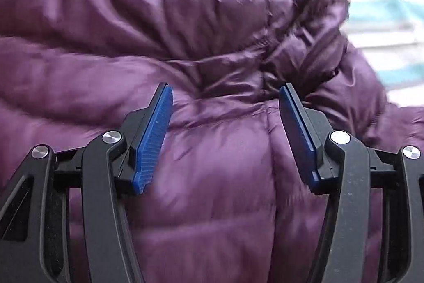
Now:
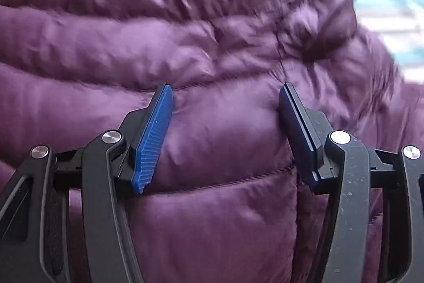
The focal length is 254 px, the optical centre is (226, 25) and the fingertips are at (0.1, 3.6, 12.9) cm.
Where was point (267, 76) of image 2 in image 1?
[251, 118]
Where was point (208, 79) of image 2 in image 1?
[192, 123]
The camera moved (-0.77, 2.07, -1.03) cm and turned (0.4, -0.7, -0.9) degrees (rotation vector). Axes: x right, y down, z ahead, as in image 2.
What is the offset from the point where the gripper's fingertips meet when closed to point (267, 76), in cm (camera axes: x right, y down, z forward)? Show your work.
Same point in image 1: (251, 118)
Lens distortion: small
With the camera's turn undone = (251, 118) rotated by (-0.4, 0.7, 0.9) degrees = (253, 121)
Disparity in y = 121 - 76 = 45 px
Pixels from centre = 121 - 25 = 96 px
Depth = (focal length * move down - pixels from centre * move ahead) / disparity = (254 * 2.07 - 96 * (-1.03)) / 45 = (525.78 - (-98.88)) / 45 = 624.66 / 45 = 13.9 cm
Right of the camera = (x - centre x) * depth / focal length = (267 - 226) * 13.9 / 254 = 2.2 cm
Down from the camera = (y - centre y) * depth / focal length = (76 - 25) * 13.9 / 254 = 2.8 cm
Offset = (right, down, depth) - fingertips = (2.2, 2.8, 13.9) - (0.1, 3.6, 12.9) = (2.1, -0.8, 1.0) cm
If I closed now, would that point be between the fingertips? maybe
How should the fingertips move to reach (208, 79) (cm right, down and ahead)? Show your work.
Same point in image 1: (192, 123)
Lens distortion: too large to triangulate
Estimated depth ≈ 13.7 cm
Right of the camera = (x - centre x) * depth / focal length = (208 - 226) * 13.7 / 254 = -1.0 cm
Down from the camera = (y - centre y) * depth / focal length = (79 - 25) * 13.7 / 254 = 2.9 cm
Offset = (right, down, depth) - fingertips = (-1.0, 2.9, 13.7) - (0.1, 3.6, 12.9) = (-1.1, -0.7, 0.8) cm
If I closed now, would that point be between the fingertips? maybe
